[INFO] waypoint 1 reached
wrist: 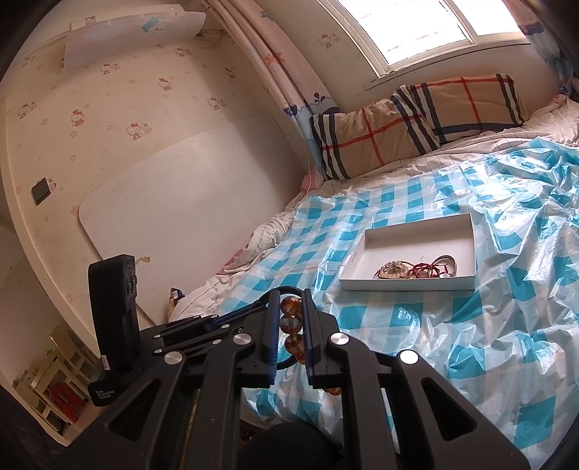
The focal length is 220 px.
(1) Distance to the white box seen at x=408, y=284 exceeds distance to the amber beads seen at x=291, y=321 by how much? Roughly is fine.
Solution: 25 cm
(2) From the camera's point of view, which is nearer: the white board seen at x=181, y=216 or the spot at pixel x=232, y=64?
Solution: the white board seen at x=181, y=216
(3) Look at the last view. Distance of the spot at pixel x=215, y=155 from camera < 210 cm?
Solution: yes
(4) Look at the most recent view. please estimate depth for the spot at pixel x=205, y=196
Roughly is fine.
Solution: 98 cm
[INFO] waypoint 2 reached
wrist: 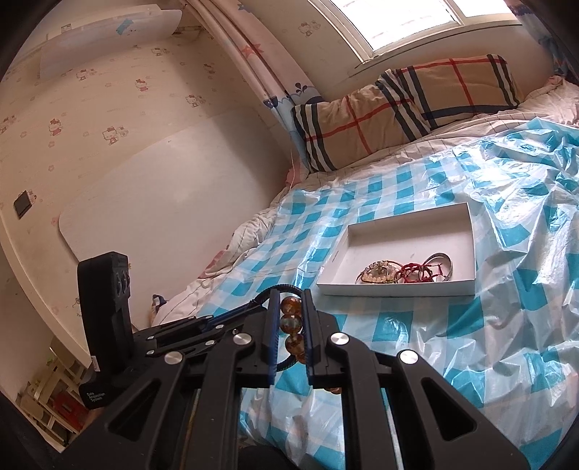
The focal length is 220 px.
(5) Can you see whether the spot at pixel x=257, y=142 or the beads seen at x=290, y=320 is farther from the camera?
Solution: the spot at pixel x=257, y=142
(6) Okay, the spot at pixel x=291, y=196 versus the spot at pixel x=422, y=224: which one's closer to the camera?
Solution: the spot at pixel x=422, y=224
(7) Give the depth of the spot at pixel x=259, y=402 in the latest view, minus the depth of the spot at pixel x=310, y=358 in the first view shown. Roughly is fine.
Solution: 20 cm
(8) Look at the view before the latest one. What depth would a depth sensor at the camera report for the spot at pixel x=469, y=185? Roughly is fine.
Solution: 49 cm
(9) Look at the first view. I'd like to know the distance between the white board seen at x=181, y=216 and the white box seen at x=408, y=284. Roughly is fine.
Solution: 89 cm
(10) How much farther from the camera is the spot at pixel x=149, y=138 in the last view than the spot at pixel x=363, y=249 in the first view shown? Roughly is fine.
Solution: 25 cm
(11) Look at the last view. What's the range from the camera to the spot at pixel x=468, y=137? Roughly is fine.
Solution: 53 cm
